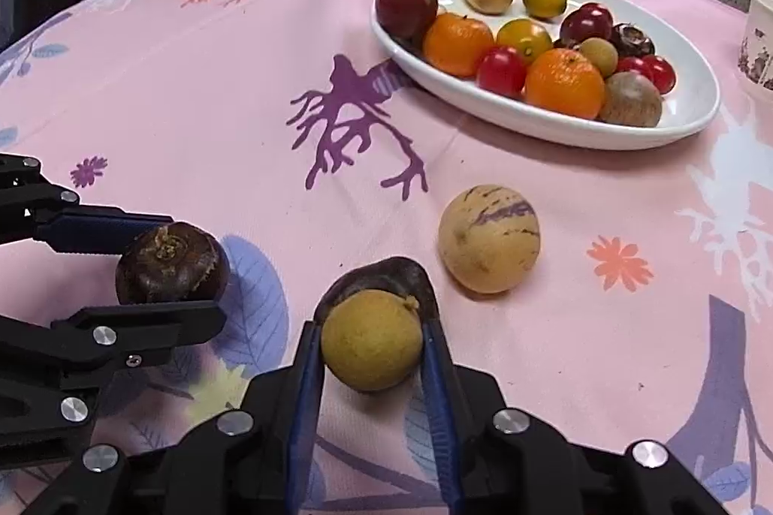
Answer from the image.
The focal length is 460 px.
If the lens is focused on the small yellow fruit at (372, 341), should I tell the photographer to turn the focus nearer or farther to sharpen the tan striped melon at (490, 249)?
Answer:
farther
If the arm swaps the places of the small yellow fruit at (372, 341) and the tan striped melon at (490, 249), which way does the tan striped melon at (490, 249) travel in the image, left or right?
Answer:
left
